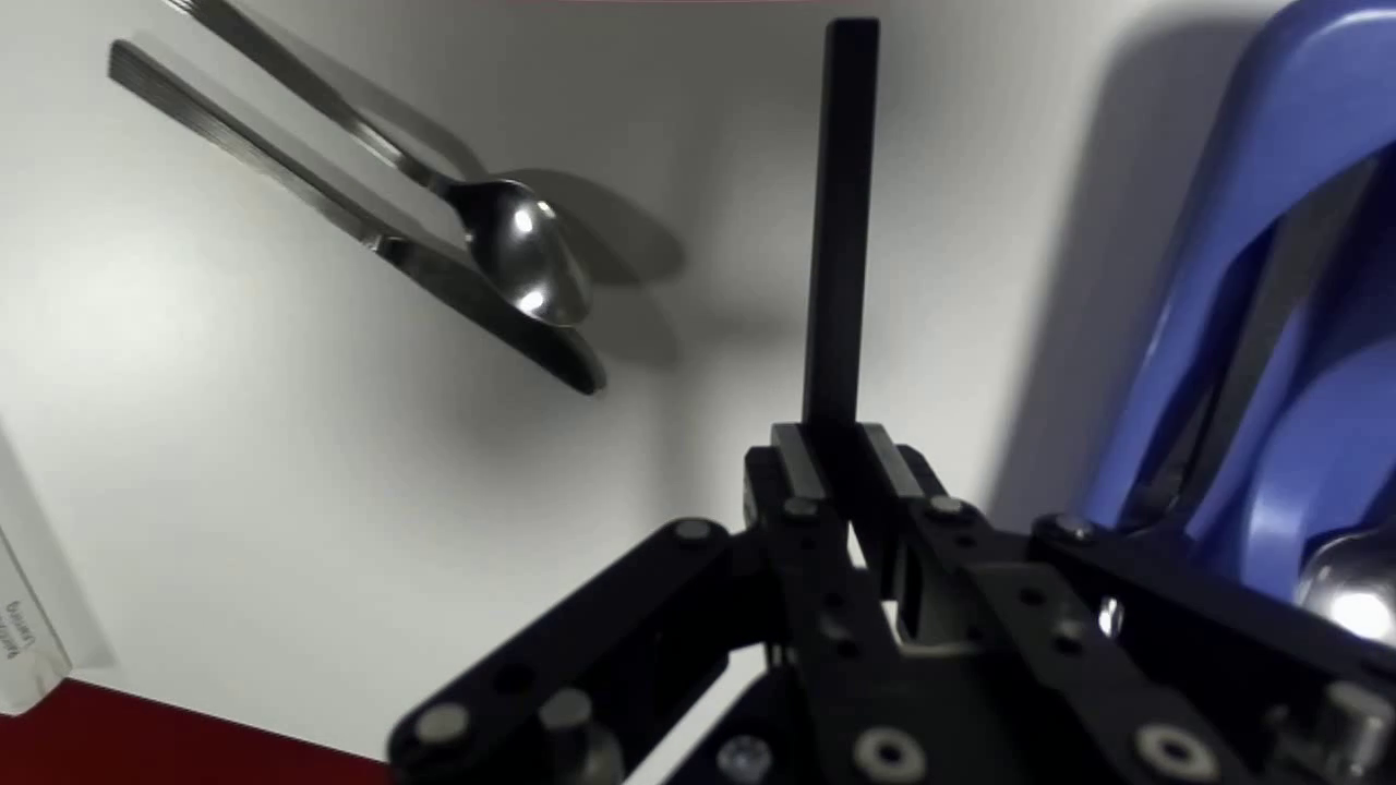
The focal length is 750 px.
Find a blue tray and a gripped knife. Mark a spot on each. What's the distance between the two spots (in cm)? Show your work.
Blue tray: at (1272, 147), depth ≈ 17.2 cm
Gripped knife: at (842, 224), depth ≈ 15.8 cm
Gap across the image ≈ 10.4 cm
Depth gap = 17.2 − 15.8 = 1.4 cm
Straight-line distance = √(gap across the image² + depth gap²) = √(10.4² + 1.4²) = 10.5 cm
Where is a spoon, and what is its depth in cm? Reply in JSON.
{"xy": [522, 251], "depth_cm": 25.7}
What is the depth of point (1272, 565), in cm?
25.5
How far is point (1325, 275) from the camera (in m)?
0.215
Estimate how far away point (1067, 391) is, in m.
0.258
